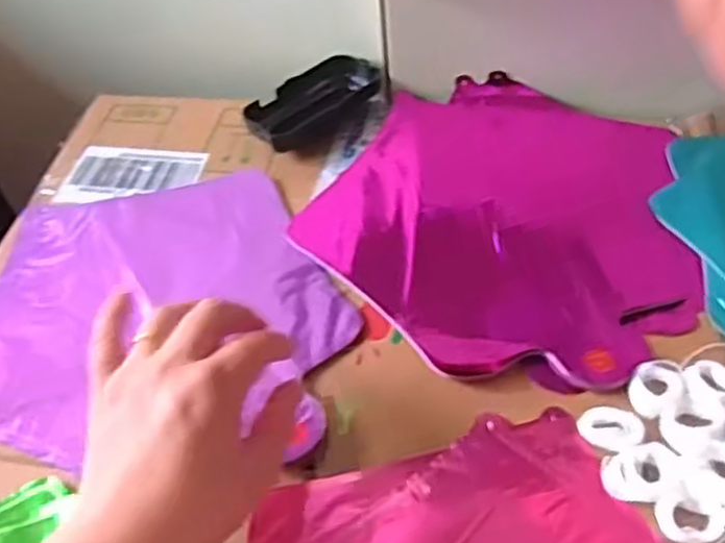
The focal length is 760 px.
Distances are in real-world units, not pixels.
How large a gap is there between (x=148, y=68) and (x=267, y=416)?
1.668ft

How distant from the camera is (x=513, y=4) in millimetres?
540

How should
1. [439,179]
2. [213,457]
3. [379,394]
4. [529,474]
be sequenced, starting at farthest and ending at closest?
[439,179] > [379,394] > [529,474] > [213,457]

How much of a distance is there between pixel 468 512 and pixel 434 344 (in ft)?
0.317

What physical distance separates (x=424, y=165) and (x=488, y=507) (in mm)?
251

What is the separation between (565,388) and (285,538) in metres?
0.165

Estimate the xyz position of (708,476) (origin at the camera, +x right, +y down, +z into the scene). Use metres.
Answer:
(0.163, 0.096, 0.366)

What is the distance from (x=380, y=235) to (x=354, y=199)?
3.8 centimetres

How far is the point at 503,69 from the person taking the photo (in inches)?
22.43

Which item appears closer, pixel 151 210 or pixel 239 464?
pixel 239 464

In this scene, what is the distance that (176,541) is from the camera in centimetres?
30.8

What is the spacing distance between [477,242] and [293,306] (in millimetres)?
123

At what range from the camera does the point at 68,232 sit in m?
0.521

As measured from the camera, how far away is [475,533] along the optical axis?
1.192ft

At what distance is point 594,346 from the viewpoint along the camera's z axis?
0.423 m

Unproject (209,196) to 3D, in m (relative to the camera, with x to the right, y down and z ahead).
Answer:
(-0.108, -0.053, 0.536)

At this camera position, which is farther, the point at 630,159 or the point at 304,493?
the point at 630,159

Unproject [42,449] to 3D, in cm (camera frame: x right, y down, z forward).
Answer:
(-17.1, 9.5, 41.3)

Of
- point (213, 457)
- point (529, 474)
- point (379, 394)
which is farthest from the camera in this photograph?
point (379, 394)

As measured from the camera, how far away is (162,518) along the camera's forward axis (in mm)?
302

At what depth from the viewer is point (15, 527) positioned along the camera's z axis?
0.392 meters

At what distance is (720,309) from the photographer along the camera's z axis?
0.444 meters
